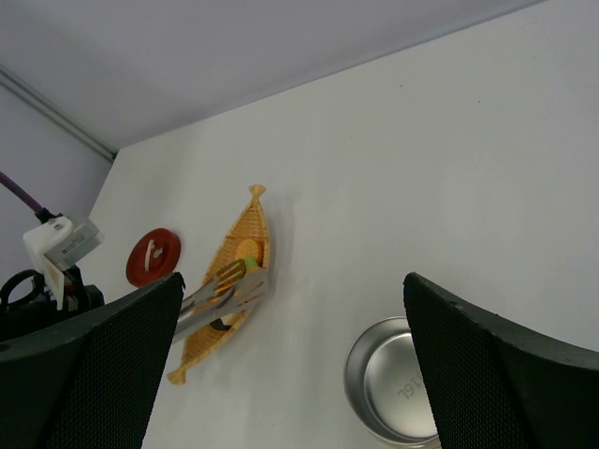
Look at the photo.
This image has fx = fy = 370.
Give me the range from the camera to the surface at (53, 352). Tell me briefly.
Roughly 7 centimetres.

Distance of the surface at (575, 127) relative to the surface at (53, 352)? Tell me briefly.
Roughly 52 centimetres.

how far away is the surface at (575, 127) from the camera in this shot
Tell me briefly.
The surface at (575, 127) sits about 41 centimetres away.

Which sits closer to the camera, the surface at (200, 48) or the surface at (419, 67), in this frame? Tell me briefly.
The surface at (419, 67) is nearer.

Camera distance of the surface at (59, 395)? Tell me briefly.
7 centimetres.

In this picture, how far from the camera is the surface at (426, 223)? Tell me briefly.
I'd say 45 centimetres.

